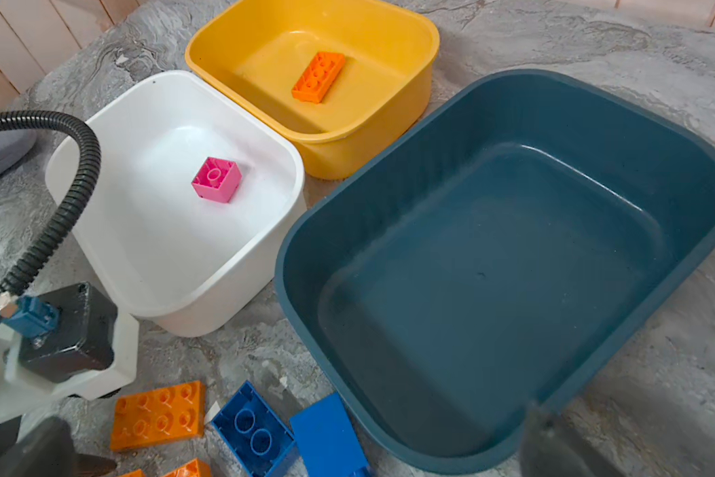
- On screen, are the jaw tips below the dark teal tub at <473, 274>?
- yes
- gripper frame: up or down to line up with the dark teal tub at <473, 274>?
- down
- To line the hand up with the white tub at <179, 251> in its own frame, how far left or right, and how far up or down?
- left by 9.2 cm, down by 14.3 cm
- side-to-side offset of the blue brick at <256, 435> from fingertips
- left by 1.8 cm
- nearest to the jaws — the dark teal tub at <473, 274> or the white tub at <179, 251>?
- the dark teal tub
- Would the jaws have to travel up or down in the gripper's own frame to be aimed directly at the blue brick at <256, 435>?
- down
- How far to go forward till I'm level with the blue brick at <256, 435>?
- 11.7 cm
